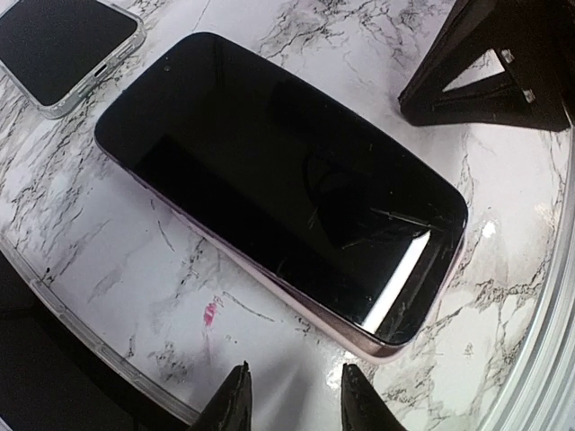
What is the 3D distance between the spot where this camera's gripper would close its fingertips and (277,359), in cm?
1.9

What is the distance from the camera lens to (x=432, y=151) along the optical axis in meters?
0.14

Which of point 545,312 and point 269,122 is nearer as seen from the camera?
point 269,122

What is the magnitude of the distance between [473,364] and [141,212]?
16.8cm

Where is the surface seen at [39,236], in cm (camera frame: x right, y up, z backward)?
(-11.7, -0.7, -10.6)

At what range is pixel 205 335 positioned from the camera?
0.11 meters

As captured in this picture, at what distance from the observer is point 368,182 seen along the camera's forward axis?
0.11 meters

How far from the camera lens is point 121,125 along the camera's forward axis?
0.10 metres

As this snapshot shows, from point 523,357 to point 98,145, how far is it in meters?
0.23

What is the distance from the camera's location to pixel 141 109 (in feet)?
0.34

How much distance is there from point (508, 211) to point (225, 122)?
0.505ft

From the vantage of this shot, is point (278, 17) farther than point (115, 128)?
Yes

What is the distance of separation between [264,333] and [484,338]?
0.11m

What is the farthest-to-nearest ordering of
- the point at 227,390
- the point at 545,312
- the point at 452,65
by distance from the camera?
the point at 545,312
the point at 452,65
the point at 227,390

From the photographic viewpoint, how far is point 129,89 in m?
0.10

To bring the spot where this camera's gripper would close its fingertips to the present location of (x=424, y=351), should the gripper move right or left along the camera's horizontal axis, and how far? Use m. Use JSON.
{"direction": "right", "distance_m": 0.057}

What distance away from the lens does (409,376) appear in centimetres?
11.5

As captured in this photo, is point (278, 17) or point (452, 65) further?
point (278, 17)

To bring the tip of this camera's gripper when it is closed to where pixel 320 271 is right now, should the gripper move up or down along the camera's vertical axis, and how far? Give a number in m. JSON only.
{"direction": "up", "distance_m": 0.037}

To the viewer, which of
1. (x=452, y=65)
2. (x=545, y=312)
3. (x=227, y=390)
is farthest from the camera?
(x=545, y=312)

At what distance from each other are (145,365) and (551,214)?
238 mm

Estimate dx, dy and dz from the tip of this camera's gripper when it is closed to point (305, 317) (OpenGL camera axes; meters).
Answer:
(0.004, 0.018, -0.015)

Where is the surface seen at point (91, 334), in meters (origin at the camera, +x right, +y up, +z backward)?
(-0.084, -0.047, -0.101)

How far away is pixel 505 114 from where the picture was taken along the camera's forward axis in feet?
0.34

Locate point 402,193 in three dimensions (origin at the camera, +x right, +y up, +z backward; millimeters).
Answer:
(42, 11, -110)

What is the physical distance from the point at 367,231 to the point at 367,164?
0.083ft

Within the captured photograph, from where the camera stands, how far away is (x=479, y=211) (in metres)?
0.14
